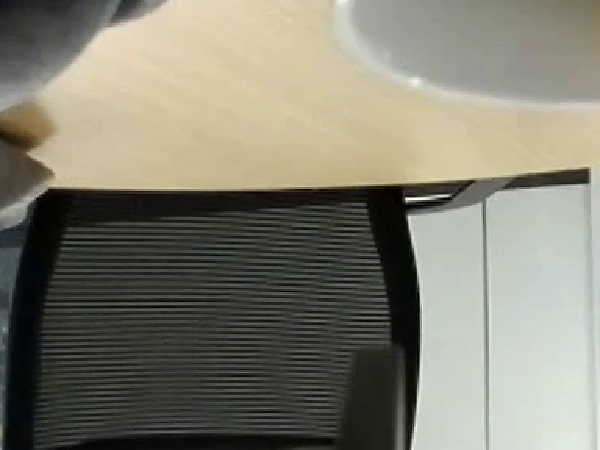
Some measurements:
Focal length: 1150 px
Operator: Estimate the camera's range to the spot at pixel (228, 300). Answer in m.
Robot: 1.34 meters
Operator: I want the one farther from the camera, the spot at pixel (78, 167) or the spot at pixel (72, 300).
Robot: the spot at pixel (72, 300)
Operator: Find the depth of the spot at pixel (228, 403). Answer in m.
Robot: 1.32 meters
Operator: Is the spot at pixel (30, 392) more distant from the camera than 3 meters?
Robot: no
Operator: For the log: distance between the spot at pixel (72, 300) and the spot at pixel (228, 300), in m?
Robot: 0.17 meters
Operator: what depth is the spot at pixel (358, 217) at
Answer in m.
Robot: 1.36 meters
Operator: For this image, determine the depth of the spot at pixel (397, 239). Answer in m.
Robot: 1.36 meters
